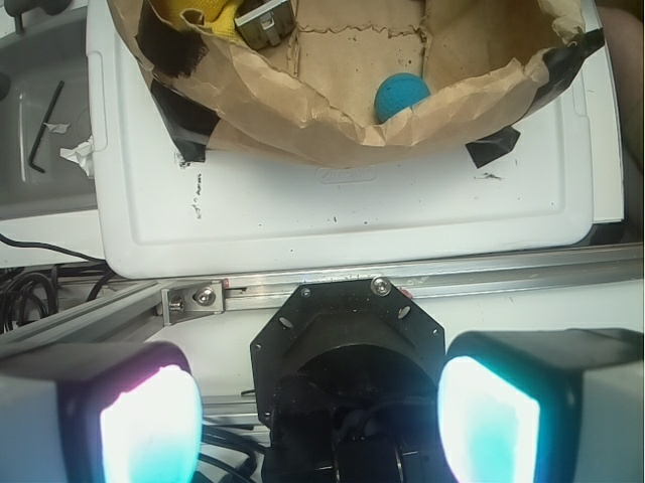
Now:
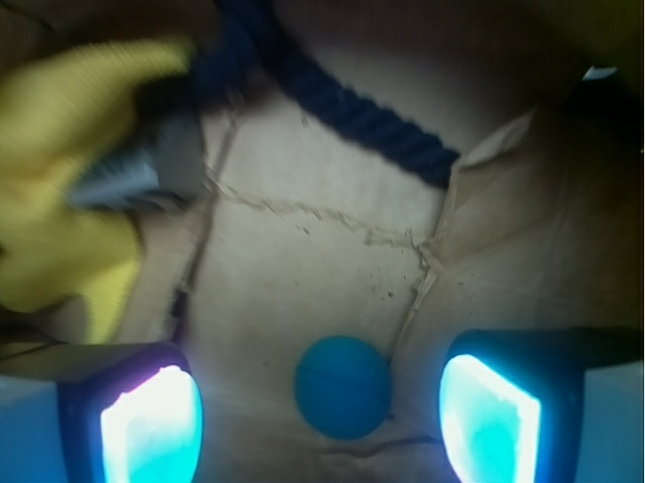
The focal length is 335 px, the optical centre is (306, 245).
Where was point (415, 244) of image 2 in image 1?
[416, 29]
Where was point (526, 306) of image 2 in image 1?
[481, 48]
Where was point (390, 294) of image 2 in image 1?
[409, 62]
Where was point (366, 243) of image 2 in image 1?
[388, 37]
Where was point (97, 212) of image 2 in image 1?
[243, 40]
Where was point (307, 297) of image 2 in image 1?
[364, 73]
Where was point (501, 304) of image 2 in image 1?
[468, 50]
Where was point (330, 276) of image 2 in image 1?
[374, 59]
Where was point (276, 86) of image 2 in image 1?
out of view
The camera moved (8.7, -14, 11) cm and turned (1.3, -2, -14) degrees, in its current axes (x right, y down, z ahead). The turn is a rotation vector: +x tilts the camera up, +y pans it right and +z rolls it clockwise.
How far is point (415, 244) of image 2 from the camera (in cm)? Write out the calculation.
Match in image 1: (416, 29)
Lens distortion: too large to triangulate
Estimated depth ≈ 14.7 cm
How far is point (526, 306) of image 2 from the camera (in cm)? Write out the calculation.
Match in image 1: (481, 48)
Lens distortion: too large to triangulate
Estimated depth ≈ 14.1 cm
